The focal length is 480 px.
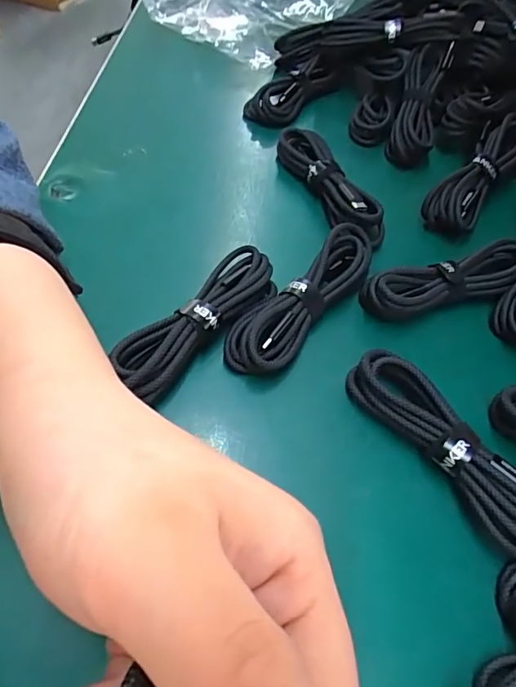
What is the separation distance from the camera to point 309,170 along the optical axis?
331 mm

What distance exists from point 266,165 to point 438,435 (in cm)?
23.6

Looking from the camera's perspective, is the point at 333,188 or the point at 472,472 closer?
the point at 472,472

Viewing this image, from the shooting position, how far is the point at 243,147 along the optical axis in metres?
0.36

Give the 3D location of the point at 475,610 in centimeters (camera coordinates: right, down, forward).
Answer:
(8.9, 11.0, 19.6)

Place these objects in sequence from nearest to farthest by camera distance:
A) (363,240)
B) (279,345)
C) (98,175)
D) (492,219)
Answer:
(279,345)
(363,240)
(98,175)
(492,219)

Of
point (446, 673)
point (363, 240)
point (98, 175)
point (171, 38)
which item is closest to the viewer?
point (446, 673)

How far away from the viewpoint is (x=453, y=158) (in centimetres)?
37.1

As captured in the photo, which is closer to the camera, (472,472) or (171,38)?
(472,472)

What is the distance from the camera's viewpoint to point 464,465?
0.693ft

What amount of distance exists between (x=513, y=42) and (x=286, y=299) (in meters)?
0.33

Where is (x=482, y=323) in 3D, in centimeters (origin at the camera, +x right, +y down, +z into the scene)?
(13.8, -1.2, 29.4)

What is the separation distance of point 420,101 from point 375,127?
40 mm

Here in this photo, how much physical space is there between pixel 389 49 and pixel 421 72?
34 mm

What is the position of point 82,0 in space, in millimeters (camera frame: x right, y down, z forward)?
(-772, -1507, 2093)

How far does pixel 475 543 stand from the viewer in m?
0.21

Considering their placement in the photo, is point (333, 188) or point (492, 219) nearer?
point (333, 188)

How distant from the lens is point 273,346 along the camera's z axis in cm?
24.8

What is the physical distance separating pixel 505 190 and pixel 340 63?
0.18m

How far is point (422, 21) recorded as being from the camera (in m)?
0.39

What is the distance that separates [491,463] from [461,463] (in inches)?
0.50

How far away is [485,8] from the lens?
0.41m

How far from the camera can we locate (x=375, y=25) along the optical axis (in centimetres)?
38.6
